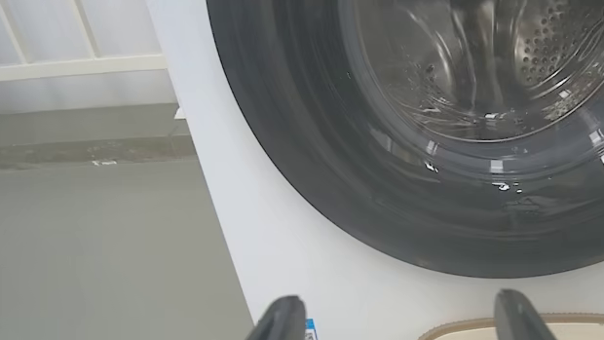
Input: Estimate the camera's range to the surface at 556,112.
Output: 43.2 cm
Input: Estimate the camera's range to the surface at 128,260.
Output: 92.6 cm
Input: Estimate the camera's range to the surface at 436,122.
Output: 45.0 cm
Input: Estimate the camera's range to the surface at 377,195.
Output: 43.4 cm
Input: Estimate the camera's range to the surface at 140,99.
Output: 140.2 cm
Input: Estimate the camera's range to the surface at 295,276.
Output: 51.7 cm
